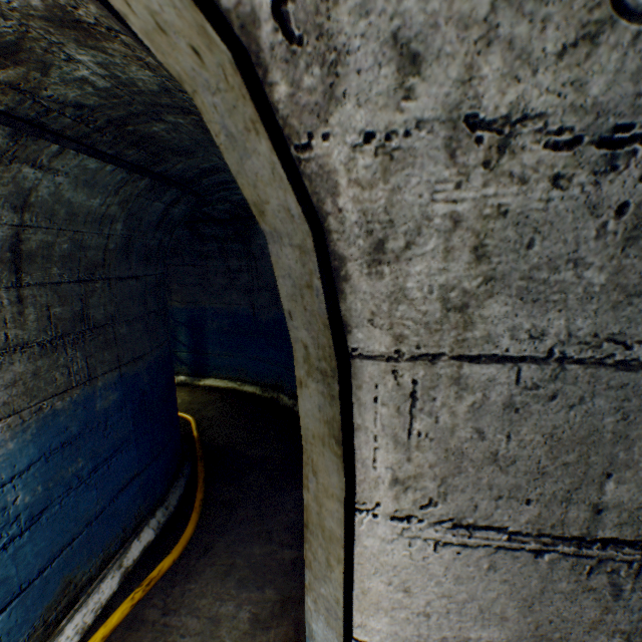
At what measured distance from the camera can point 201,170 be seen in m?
2.39

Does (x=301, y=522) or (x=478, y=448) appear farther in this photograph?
(x=301, y=522)

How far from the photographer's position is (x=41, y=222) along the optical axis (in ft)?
5.66

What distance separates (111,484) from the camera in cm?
241

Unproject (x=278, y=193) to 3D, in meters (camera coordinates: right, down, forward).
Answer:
(-0.06, -0.19, 0.48)

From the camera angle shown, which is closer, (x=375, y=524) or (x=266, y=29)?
(x=266, y=29)

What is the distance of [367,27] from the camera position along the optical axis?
35 cm

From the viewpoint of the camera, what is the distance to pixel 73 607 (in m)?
2.11

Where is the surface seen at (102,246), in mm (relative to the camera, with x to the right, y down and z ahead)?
(-1492, -511, 2195)

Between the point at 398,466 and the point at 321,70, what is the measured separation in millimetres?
621

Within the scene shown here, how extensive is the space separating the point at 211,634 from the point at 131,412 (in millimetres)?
1623

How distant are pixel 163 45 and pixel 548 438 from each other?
32.5 inches

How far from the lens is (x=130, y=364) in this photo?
2590mm

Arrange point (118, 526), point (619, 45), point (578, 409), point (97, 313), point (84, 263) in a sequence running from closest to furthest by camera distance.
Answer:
point (619, 45)
point (578, 409)
point (84, 263)
point (97, 313)
point (118, 526)

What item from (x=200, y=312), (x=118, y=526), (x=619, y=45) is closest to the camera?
(x=619, y=45)

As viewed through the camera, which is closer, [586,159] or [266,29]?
[266,29]

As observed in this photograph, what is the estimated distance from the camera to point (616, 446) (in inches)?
21.1

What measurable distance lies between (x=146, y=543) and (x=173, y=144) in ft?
10.1

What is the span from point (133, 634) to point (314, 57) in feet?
10.4

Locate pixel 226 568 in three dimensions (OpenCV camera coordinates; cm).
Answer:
(-75, 196, 255)

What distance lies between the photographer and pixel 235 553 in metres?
2.68

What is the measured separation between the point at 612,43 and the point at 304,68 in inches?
12.7

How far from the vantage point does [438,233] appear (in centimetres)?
46
